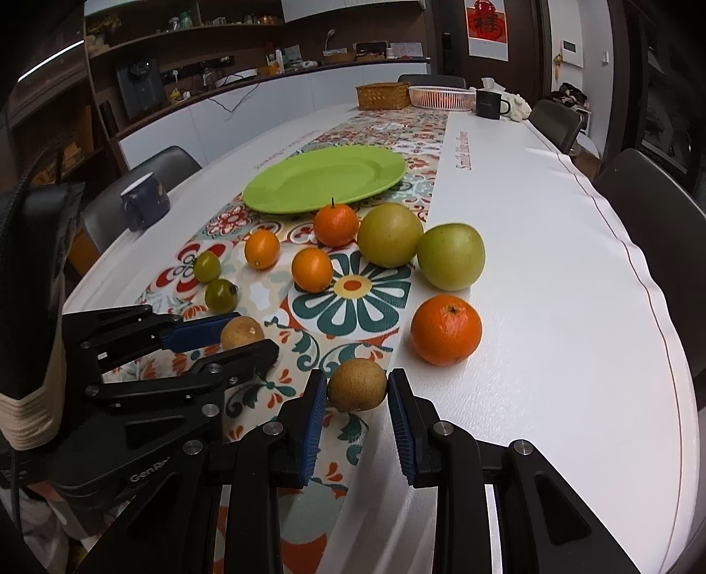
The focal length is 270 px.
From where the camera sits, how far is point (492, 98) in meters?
0.60

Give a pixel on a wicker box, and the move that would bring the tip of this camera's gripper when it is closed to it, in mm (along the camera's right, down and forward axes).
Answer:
(384, 96), offset (91, -751, 604)

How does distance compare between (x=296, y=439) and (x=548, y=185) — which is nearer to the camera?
(x=296, y=439)

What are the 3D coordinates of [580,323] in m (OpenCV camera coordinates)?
(0.175, 0.015, 0.159)

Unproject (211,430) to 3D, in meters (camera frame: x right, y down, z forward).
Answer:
(-0.054, 0.047, 0.082)

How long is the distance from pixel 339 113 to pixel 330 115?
0.126 feet

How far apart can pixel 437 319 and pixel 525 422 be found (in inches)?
3.26

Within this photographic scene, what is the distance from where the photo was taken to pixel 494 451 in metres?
0.07

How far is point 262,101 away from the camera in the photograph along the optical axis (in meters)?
1.22

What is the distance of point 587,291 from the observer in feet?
0.58

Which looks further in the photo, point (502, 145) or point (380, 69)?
point (380, 69)

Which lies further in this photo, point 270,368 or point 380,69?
point 380,69

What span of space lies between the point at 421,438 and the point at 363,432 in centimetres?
7.3

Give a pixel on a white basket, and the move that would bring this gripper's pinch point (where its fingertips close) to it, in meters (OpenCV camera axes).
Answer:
(444,98), offset (0.297, -0.742, 0.573)

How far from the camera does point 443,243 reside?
16.8 cm

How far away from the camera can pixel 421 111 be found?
28.41 inches

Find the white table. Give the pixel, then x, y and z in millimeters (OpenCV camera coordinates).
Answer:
[551, 264], at (180, -37, 203)

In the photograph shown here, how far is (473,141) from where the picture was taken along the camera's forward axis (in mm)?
450

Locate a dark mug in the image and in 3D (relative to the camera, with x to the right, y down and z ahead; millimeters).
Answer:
(144,200), at (-376, -184, 347)

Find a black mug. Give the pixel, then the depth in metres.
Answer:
[489, 103], 0.612 metres

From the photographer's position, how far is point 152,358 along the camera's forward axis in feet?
0.60

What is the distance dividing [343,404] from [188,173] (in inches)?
29.65
